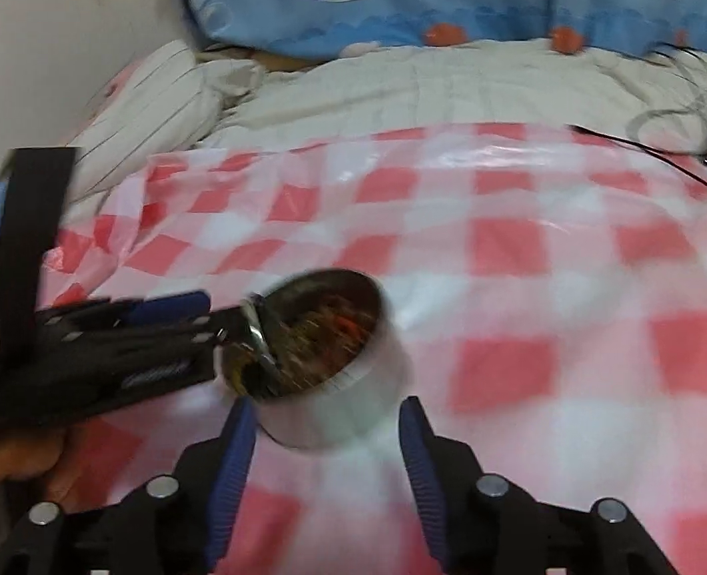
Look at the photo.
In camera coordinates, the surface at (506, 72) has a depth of 56.8 cm.
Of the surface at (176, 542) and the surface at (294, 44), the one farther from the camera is the surface at (294, 44).
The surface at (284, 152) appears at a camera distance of 48.9 cm.
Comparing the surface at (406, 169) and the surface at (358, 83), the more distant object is the surface at (358, 83).
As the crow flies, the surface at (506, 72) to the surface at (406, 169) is 34.3 cm.
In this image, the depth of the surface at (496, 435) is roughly 16.7 cm.
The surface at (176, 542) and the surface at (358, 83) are 71.5 cm apart.
